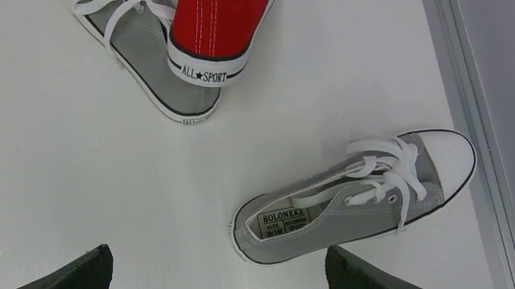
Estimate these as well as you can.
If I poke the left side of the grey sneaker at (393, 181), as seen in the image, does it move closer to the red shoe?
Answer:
no
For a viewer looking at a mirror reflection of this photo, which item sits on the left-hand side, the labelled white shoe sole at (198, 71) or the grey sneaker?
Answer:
the grey sneaker
